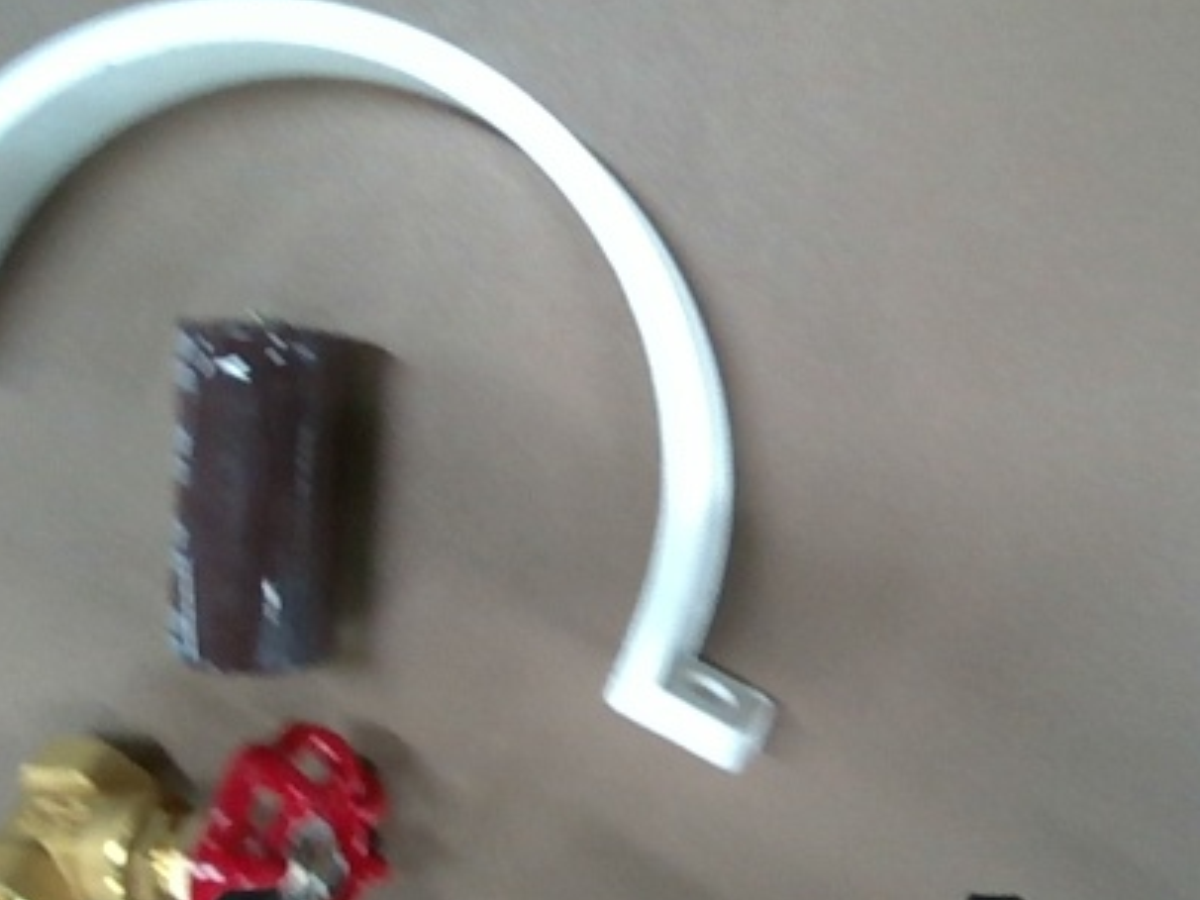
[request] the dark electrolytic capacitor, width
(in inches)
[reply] 1.5 inches.
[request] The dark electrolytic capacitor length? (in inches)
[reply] 2.5 inches.
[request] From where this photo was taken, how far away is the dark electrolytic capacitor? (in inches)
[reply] 8.0 inches.
